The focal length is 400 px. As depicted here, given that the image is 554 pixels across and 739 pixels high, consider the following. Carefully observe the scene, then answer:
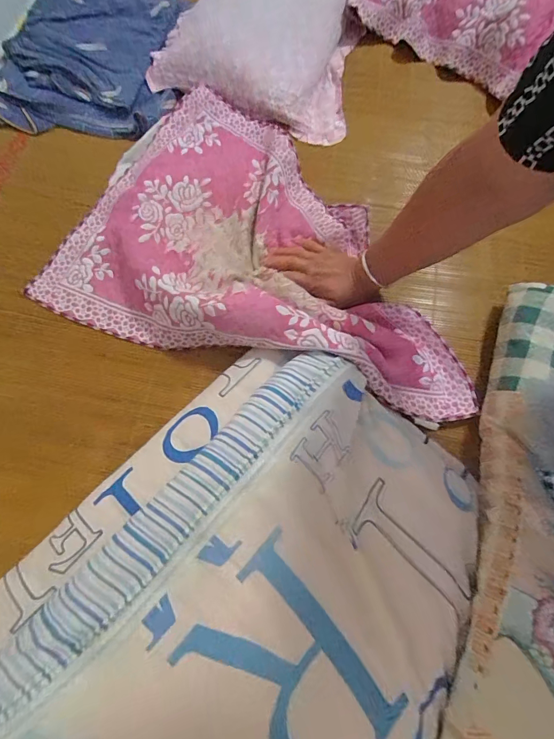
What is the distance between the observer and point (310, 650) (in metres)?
0.377

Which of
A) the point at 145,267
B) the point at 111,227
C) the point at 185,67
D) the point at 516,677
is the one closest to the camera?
the point at 516,677

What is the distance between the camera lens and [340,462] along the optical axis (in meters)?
0.434

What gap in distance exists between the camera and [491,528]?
1.384 ft

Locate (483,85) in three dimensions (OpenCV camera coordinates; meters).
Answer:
(0.375, -0.518, 0.689)

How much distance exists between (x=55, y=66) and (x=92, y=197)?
25.2cm

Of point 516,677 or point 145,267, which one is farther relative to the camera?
point 145,267

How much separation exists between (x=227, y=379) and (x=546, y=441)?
1.187 ft

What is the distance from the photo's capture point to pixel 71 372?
1.673ft

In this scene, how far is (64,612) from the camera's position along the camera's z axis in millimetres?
368

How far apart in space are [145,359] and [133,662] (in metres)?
0.315

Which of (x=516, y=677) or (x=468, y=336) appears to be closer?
(x=516, y=677)

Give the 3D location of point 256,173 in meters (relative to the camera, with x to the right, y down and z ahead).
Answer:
(-0.034, -0.320, 0.621)

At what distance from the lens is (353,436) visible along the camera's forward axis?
0.444 meters

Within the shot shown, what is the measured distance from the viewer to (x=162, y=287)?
19.43 inches

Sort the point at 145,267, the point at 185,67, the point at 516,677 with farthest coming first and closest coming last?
the point at 185,67 > the point at 145,267 > the point at 516,677

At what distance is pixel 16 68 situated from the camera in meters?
0.622

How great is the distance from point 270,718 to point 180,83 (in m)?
0.856

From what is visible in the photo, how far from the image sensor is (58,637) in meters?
0.359

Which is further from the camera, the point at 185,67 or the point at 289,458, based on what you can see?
the point at 185,67

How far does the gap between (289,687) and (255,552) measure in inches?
4.25

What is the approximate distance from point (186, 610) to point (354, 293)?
411 mm

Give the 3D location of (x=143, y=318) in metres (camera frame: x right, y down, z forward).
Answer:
(-0.181, -0.071, 0.530)
